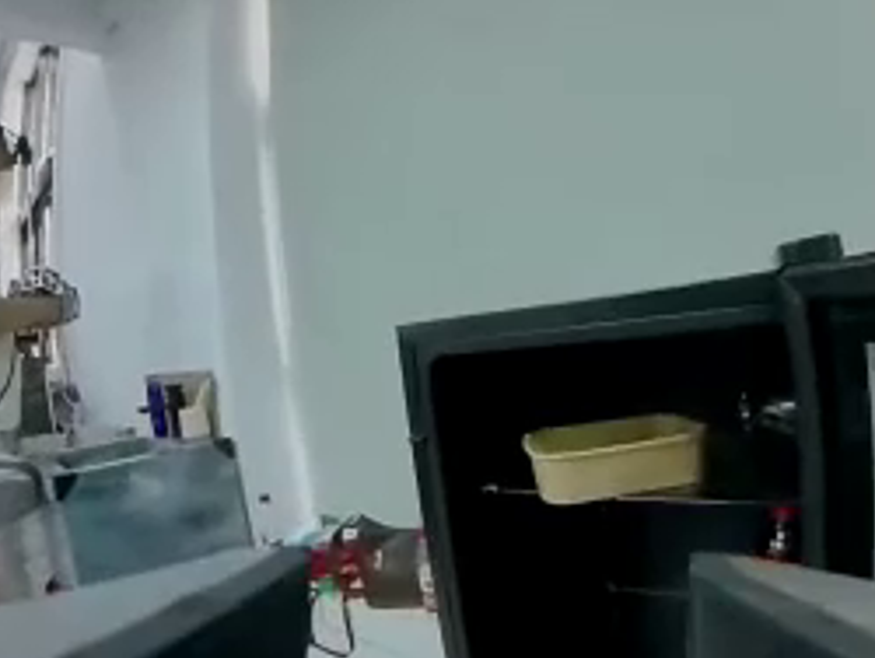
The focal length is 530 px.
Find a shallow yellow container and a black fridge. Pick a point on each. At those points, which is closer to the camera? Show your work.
Shallow yellow container: at (617, 456), depth ≈ 43.4 cm
Black fridge: at (635, 624), depth ≈ 62.9 cm
Comparison: 43.4 < 62.9
Closer to the camera: shallow yellow container
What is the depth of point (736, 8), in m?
0.808
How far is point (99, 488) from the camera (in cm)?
109.5
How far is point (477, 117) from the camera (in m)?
1.132
